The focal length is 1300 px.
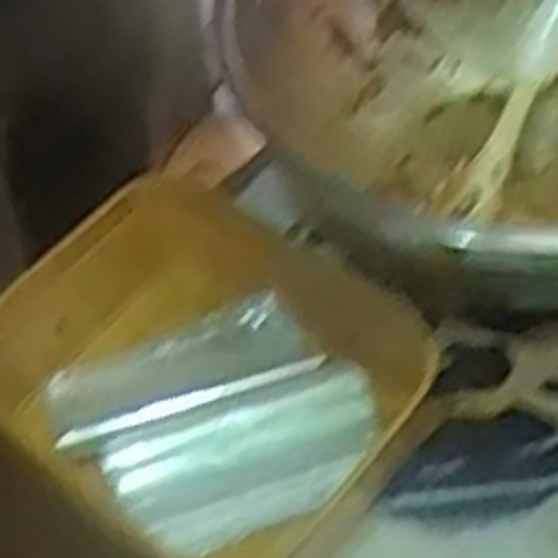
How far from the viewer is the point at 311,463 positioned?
0.640m

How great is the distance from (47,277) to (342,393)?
0.159m

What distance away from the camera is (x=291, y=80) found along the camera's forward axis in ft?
2.462

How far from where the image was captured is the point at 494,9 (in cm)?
81.8

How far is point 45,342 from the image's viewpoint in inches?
26.63

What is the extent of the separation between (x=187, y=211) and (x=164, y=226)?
0.014 meters

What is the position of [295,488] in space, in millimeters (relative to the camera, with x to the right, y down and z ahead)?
(8, 102, 637)

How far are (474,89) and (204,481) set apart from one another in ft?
1.053

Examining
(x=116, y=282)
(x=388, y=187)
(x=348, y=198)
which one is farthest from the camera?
(x=388, y=187)

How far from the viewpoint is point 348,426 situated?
0.647 m

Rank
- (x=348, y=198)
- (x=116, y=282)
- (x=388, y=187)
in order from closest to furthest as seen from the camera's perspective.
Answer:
(x=348, y=198) → (x=116, y=282) → (x=388, y=187)

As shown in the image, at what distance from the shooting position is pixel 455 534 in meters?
0.624

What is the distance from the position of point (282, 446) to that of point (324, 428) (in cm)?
2.3

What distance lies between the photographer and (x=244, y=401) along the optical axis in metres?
0.659

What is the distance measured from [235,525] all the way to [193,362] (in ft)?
0.313

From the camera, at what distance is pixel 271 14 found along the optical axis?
0.739 m

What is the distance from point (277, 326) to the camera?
687 millimetres

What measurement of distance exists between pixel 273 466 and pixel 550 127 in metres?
0.292

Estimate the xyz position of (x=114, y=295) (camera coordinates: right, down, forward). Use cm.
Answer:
(-8.7, 0.9, 68.8)

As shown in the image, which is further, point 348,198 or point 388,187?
point 388,187

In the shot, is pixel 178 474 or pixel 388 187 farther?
pixel 388 187

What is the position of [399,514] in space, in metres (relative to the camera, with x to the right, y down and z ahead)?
(0.058, 0.114, 0.628)
